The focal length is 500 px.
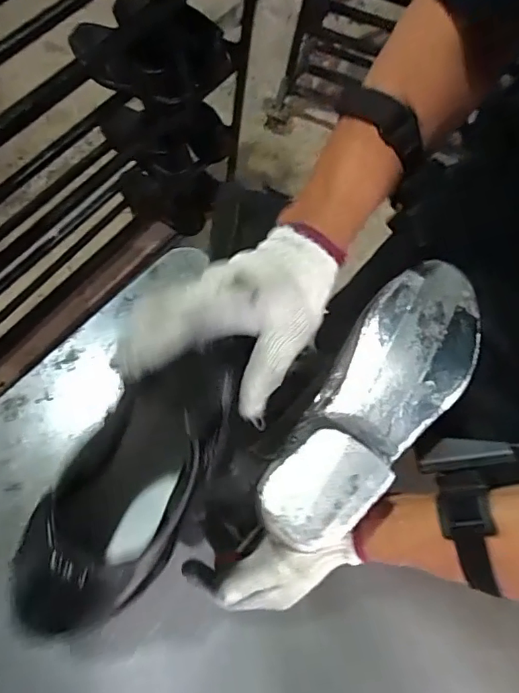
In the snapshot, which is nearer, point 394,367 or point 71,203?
point 394,367

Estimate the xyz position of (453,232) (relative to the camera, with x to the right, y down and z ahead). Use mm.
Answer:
(181, -114, 520)

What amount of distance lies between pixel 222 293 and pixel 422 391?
0.170m

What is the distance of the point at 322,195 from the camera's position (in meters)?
0.388

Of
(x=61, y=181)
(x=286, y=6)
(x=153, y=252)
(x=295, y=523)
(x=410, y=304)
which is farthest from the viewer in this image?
(x=286, y=6)

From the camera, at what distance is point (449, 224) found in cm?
51.9

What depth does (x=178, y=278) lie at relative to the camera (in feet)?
1.959

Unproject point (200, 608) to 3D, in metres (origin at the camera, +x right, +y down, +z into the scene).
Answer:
(-0.064, 0.253, 0.506)

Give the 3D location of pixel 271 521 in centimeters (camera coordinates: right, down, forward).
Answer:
(0.4, 12.1, 37.0)

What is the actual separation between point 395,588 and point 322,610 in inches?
2.95

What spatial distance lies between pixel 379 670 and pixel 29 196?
100.2 cm

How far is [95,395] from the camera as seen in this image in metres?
0.550

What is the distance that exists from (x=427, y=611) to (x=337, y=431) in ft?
0.866

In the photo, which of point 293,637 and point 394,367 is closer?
point 394,367

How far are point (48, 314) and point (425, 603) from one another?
3.618 ft

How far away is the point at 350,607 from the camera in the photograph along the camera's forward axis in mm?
532

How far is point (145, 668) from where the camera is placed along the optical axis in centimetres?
48.5

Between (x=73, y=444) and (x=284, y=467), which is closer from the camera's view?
(x=284, y=467)

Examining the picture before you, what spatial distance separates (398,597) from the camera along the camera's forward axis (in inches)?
21.24

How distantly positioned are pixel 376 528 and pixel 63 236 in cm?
97.3

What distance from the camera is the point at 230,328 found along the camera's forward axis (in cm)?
34.1

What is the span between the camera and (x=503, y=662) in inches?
21.20

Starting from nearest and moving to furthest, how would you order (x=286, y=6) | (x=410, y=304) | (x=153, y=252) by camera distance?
(x=410, y=304), (x=153, y=252), (x=286, y=6)
